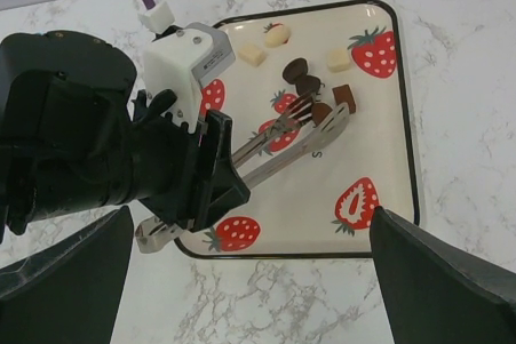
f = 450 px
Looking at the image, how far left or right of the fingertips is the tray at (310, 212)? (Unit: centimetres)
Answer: I'd say 6.4 cm to the right.
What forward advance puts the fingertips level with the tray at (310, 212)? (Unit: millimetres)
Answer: Roughly 189 mm.
